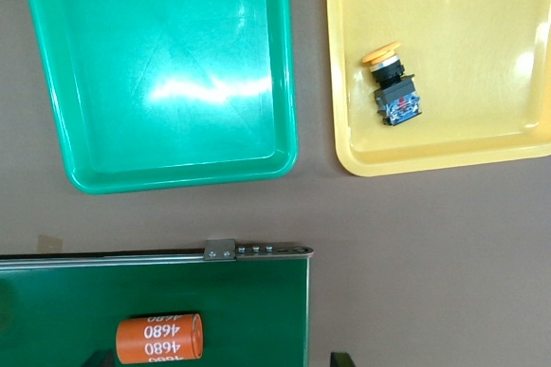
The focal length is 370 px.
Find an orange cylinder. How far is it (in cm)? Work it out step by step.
Location: (157, 338)
Edge pixels: (115, 341), (202, 335)
Span in the image = sqrt((202 - 115)**2 + (341 - 335)**2) = 87 px
Real span ~ 8.8 cm
Distance = focal length * real span / span in the image = 370 * 8.8 / 87 = 37.4 cm
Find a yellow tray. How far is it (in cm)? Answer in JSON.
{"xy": [478, 55], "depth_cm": 39.5}
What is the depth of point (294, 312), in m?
0.40
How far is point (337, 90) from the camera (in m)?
0.38
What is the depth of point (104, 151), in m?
0.41
